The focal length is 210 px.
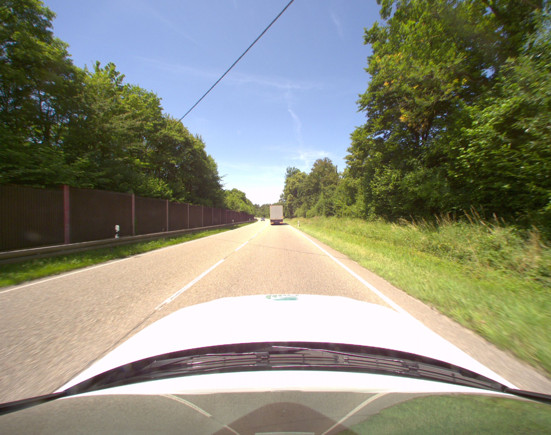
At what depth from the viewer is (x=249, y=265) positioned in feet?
21.7

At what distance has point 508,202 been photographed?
270 inches

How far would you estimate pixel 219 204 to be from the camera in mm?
34329

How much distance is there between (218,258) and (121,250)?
19.5 feet

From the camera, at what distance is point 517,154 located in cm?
549

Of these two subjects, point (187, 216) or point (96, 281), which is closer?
point (96, 281)

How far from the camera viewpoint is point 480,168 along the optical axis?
22.8ft

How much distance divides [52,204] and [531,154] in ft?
52.0

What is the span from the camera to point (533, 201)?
5964 mm

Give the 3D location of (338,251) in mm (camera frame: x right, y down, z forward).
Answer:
(2614, 1525, 9151)

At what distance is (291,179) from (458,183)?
71.8 m

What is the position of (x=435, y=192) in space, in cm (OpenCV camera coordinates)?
(689, -102, 912)

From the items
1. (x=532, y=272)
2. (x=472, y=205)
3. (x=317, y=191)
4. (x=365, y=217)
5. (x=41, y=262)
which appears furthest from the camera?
(x=317, y=191)

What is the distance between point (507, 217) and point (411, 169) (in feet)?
17.8

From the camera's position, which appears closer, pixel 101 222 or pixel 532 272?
pixel 532 272

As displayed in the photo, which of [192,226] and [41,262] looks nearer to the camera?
[41,262]

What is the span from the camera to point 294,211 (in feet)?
241

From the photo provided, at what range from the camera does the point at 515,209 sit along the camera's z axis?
7311 millimetres

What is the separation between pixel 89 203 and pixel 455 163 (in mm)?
16540

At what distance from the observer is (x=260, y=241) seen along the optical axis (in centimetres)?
1332

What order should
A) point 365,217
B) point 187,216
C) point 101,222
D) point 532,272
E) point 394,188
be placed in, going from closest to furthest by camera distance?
point 532,272, point 101,222, point 394,188, point 365,217, point 187,216

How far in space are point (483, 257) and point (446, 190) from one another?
408 centimetres

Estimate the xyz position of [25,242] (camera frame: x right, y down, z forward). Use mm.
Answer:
(-9121, 948, 7415)
